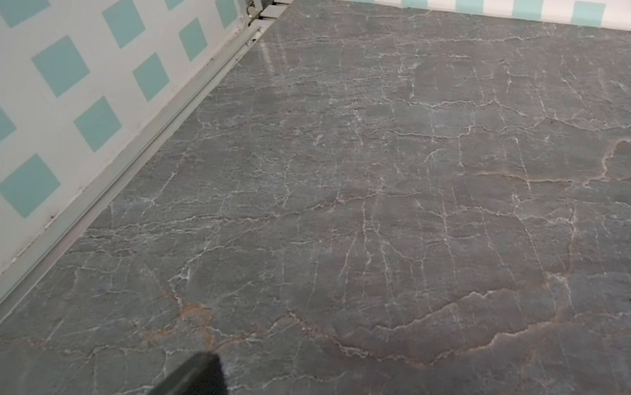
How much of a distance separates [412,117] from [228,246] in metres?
0.140

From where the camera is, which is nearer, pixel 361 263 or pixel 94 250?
pixel 361 263

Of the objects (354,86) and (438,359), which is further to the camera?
(354,86)

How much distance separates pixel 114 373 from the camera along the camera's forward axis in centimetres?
23.5

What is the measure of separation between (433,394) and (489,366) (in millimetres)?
27

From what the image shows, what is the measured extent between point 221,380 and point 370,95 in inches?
9.62

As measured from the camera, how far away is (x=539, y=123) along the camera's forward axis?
26.9cm

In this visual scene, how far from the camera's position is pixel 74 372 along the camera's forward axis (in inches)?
9.43

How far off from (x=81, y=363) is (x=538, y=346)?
208 mm

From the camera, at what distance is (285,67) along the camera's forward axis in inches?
14.29

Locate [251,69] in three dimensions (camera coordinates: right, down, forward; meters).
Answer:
(-0.049, -0.099, 0.370)

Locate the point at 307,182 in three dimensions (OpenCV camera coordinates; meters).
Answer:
(-0.002, -0.010, 0.281)

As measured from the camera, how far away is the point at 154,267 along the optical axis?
0.871 feet

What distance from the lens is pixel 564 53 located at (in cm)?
31.1

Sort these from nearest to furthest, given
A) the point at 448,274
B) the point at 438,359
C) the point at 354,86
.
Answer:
1. the point at 438,359
2. the point at 448,274
3. the point at 354,86

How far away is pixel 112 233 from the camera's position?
287 millimetres

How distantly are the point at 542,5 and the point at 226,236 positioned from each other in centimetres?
34.9

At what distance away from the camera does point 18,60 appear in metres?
0.325

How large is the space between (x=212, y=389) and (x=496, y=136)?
0.747ft

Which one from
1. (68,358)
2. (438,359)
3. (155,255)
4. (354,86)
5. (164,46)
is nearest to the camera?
(438,359)

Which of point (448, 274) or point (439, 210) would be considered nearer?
point (448, 274)

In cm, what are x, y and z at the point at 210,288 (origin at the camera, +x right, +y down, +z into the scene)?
(-4.8, 4.1, 25.0)

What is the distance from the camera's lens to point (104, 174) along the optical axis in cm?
37.8
